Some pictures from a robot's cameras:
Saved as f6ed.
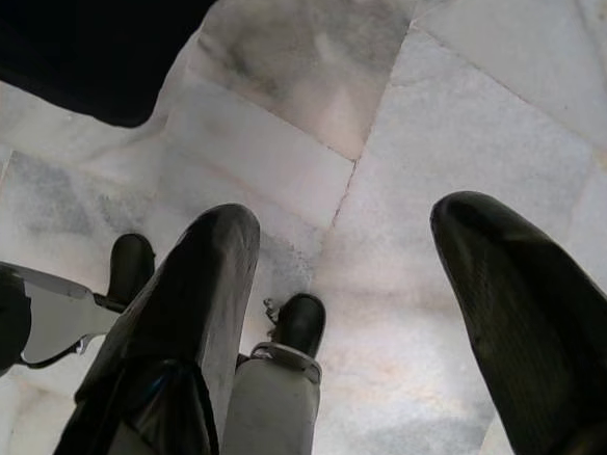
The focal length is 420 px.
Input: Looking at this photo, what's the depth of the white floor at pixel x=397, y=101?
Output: 0.642 metres
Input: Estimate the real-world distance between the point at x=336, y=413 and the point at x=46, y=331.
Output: 0.433 metres
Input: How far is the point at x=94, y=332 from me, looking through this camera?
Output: 0.450 metres
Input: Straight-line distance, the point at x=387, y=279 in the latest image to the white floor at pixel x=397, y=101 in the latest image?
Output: 0.271 metres
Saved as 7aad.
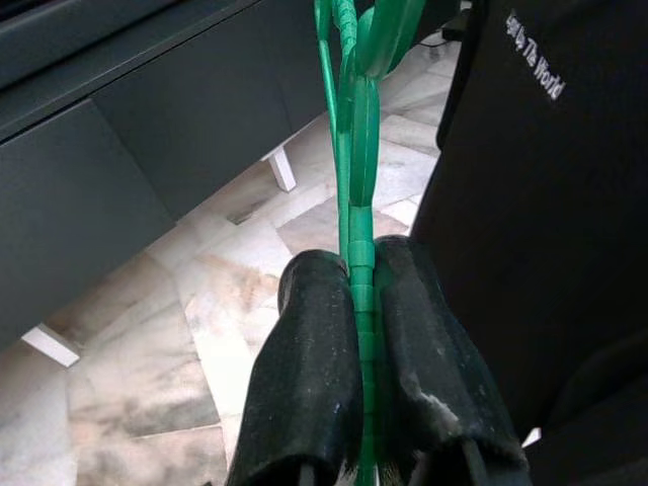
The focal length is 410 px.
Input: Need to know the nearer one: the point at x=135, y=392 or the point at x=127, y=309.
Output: the point at x=135, y=392
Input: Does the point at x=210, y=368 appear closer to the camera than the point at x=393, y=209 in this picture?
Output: yep
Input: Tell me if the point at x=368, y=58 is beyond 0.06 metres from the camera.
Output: yep
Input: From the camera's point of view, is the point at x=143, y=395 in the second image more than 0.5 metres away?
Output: yep
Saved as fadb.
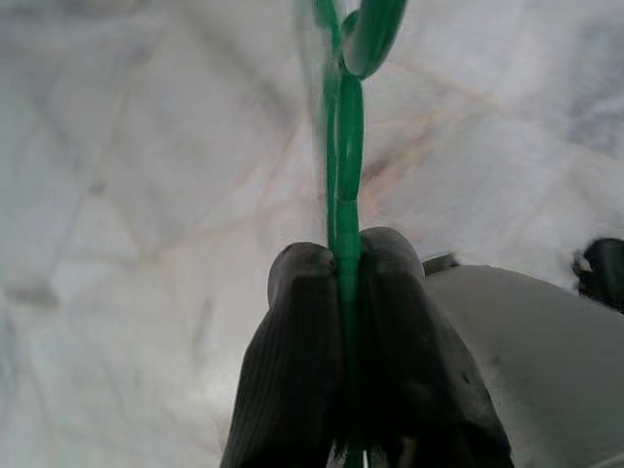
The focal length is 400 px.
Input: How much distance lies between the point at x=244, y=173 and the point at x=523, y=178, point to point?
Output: 0.440 metres
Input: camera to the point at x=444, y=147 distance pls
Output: 0.617 metres
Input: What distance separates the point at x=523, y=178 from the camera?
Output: 0.605 metres
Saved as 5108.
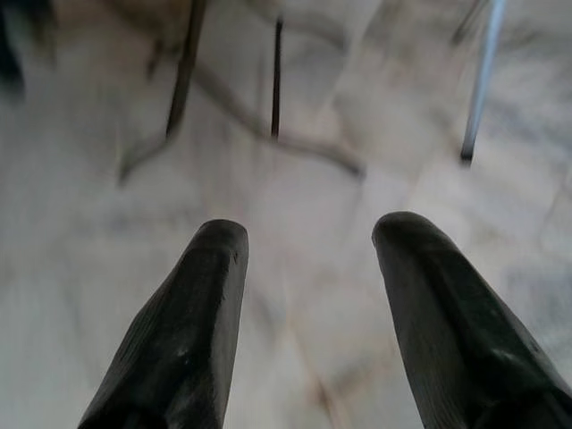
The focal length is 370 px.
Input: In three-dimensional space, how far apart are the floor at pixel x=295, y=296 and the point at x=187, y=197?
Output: 0.353 metres
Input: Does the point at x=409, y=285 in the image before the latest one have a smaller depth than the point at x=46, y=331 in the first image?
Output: yep
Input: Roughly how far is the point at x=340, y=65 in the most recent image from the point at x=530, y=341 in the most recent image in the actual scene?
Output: 1.060 metres
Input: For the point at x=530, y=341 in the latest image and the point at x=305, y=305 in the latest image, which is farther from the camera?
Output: the point at x=305, y=305 in the latest image
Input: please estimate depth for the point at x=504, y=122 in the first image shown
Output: 0.638 metres
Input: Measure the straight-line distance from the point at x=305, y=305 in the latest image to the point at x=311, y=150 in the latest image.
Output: 0.378 metres
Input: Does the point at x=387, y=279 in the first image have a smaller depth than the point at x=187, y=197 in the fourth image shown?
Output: yep
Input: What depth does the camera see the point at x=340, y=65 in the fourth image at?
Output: 1.025 metres
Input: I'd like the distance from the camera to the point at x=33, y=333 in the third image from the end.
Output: 0.879 metres
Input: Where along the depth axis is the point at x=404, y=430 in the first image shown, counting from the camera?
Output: 0.652 metres
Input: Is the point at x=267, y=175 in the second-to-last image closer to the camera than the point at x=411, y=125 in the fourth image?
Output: yep
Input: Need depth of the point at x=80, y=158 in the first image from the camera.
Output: 0.664 metres
